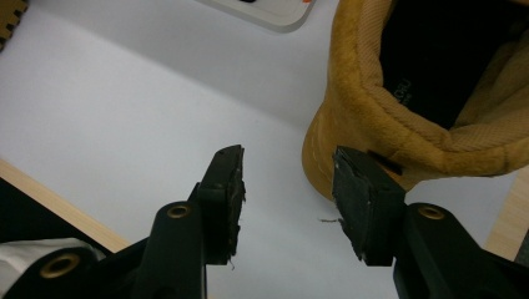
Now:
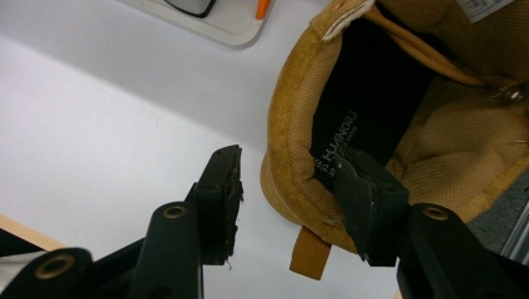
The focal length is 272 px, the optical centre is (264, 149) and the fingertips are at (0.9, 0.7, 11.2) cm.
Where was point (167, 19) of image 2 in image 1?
[217, 4]
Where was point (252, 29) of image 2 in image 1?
[299, 11]
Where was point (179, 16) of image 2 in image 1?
[228, 1]
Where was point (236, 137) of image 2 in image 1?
[277, 117]
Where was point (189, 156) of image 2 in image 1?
[227, 134]
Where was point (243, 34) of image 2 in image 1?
[290, 16]
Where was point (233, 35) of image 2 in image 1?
[280, 17]
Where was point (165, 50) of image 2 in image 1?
[213, 33]
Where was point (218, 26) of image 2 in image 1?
[266, 9]
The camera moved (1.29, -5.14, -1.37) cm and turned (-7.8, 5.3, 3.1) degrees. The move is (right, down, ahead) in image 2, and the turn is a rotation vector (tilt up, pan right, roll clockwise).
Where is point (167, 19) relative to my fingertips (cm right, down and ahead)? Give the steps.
Match in image 1: (217, 4)
Lens distortion: small
With the camera's turn undone = (217, 4) rotated by (7.8, -5.3, -3.1) degrees = (175, -48)
Parallax in y = -48 - 19 = -67 px
Pixels from centre = -48 - 149 = -197 px
Depth = (focal length · move down - pixels from centre · move ahead) / parallax = (272 · (-5.14) - (-197) · (-1.37)) / (-67) = (-1398.08 - 269.89) / (-67) = -1667.97 / (-67) = 24.9 cm
Right of the camera = (x - centre x) · depth / focal length = (167 - 264) · 24.9 / 272 = -8.9 cm
Down from the camera = (y - centre y) · depth / focal length = (19 - 149) · 24.9 / 272 = -11.9 cm
Offset = (right, down, depth) - fingertips = (-8.9, -11.9, 24.9) - (0.9, 0.7, 11.2) = (-9.8, -12.6, 13.7) cm
Between the fingers? no
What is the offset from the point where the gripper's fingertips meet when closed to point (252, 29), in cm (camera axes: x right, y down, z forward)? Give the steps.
Match in image 1: (299, 11)
Lens distortion: small
With the camera's turn undone = (299, 11) rotated by (7.8, -5.3, -3.1) degrees = (266, -39)
Parallax in y = -39 - 29 = -68 px
Pixels from centre = -39 - 149 = -188 px
Depth = (focal length · move down - pixels from centre · move ahead) / parallax = (272 · (-5.14) - (-188) · (-1.37)) / (-68) = (-1398.08 - 257.56) / (-68) = -1655.64 / (-68) = 24.3 cm
Right of the camera = (x - centre x) · depth / focal length = (252 - 264) · 24.3 / 272 = -1.1 cm
Down from the camera = (y - centre y) · depth / focal length = (29 - 149) · 24.3 / 272 = -10.7 cm
Offset = (right, down, depth) - fingertips = (-1.1, -10.7, 24.3) - (0.9, 0.7, 11.2) = (-2.0, -11.4, 13.1) cm
Between the fingers? no
